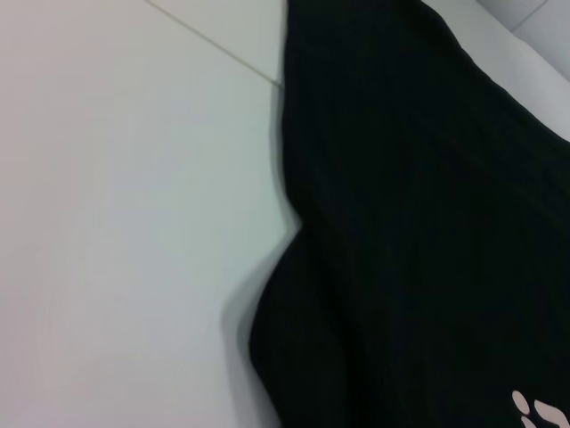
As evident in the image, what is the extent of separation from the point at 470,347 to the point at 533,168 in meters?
0.319

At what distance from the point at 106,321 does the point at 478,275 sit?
0.851ft

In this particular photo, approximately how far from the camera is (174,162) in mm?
242

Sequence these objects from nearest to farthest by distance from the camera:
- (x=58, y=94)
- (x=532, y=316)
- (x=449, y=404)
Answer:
(x=58, y=94) < (x=449, y=404) < (x=532, y=316)

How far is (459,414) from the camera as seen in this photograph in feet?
0.871

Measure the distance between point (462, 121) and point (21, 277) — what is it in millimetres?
427

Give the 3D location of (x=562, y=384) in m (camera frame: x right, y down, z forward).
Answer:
(0.181, 0.107, 0.349)

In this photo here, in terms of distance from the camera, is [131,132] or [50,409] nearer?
[50,409]

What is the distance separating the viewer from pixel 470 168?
0.452 metres

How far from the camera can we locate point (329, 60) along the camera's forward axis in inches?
15.48

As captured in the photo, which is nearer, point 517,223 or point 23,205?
point 23,205

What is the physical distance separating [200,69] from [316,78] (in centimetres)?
9.8

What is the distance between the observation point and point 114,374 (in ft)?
0.564

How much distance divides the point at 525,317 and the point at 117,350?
292 millimetres

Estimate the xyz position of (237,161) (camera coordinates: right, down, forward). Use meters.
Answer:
(-0.021, -0.028, 0.271)

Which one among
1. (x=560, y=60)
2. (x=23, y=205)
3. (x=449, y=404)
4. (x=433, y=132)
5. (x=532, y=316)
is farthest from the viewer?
(x=560, y=60)

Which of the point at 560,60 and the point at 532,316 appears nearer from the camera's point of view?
the point at 532,316

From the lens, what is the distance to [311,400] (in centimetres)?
21.3

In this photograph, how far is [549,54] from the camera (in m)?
0.976

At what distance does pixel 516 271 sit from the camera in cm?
39.8

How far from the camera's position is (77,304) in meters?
0.177

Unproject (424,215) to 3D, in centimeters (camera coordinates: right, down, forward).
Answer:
(9.5, -0.1, 35.7)

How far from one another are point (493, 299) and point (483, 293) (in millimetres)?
11
